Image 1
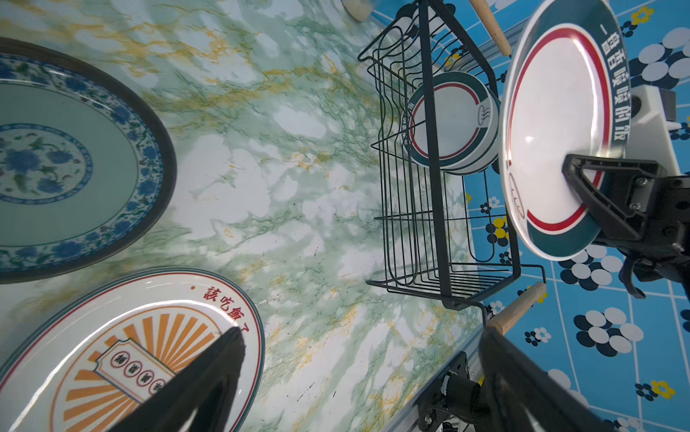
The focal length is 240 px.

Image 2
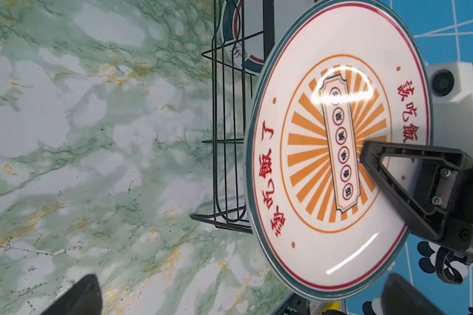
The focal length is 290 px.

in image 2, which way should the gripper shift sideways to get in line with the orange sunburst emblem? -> right
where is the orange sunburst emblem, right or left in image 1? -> left
